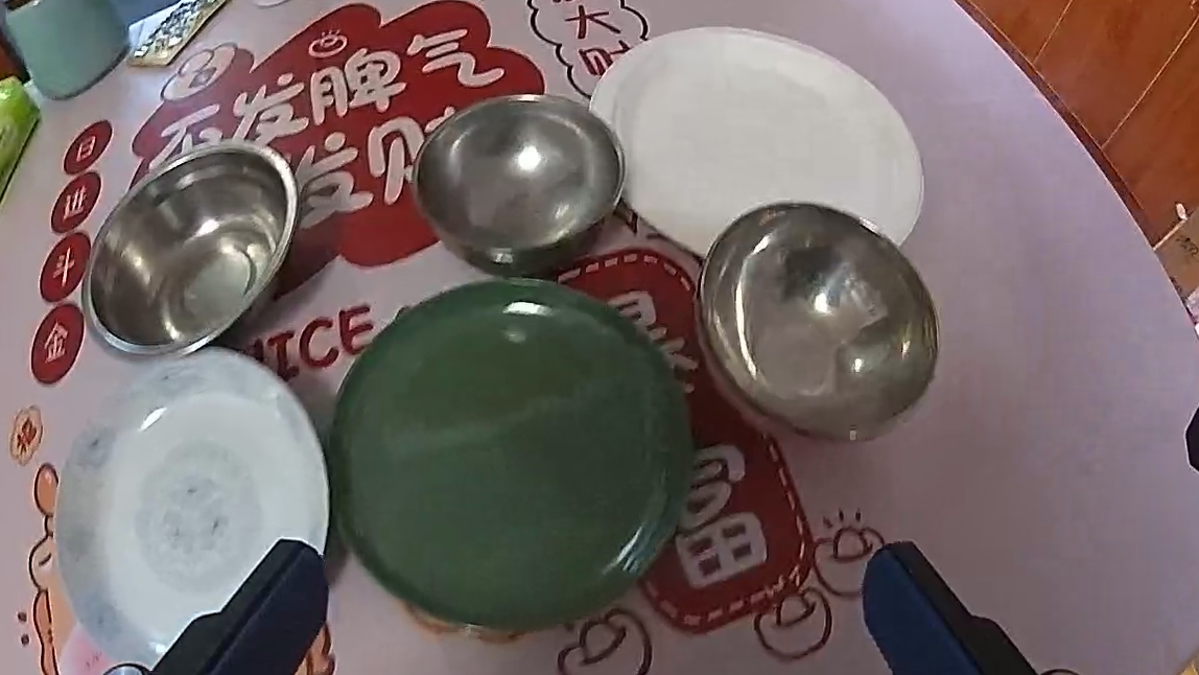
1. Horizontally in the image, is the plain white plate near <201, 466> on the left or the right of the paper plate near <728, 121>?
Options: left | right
left
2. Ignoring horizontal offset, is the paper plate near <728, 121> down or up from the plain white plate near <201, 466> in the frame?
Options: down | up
up
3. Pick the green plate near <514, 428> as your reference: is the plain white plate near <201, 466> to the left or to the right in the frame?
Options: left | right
left
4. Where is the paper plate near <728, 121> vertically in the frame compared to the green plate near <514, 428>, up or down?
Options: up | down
up
